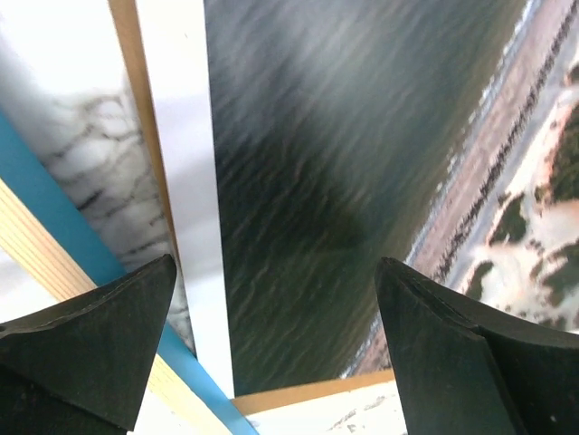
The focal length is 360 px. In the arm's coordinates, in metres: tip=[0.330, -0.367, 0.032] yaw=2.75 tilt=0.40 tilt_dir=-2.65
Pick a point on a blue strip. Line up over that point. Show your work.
Blue strip: pixel (23, 172)
Spot straight below the gripper: (271, 253)
Error right in the image ~ -0.076 m
Error up in the image ~ 0.053 m
Image right, in the arm's axes = (cos(yaw), sin(yaw)) = (cos(2.75), sin(2.75)) = (-0.924, 0.382)
Image up, in the arm's axes = (-sin(yaw), cos(yaw)) = (-0.382, -0.924)
Move = error right * image right + error up * image up = -0.076 * (-0.924, 0.382) + 0.053 * (-0.382, -0.924) = (0.050, -0.078) m
New position = tip + move = (0.330, -0.367) + (0.050, -0.078) = (0.380, -0.445) m
Distance to move = sqrt(0.050**2 + (-0.078)**2) = 0.093 m
Already lined up (within 0.02 m)? 0.093 >= 0.02, so no
